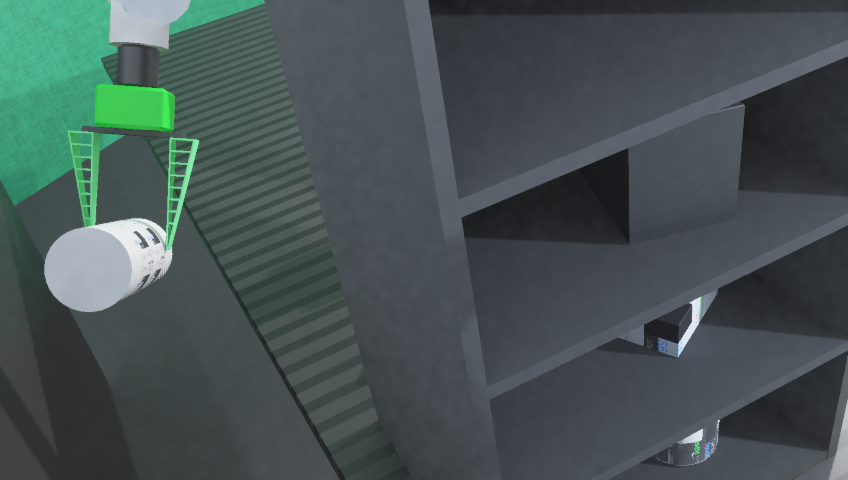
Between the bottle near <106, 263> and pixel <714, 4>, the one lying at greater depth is the bottle near <106, 263>.
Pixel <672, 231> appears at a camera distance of 0.642 m.
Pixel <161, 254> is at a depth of 0.903 m.
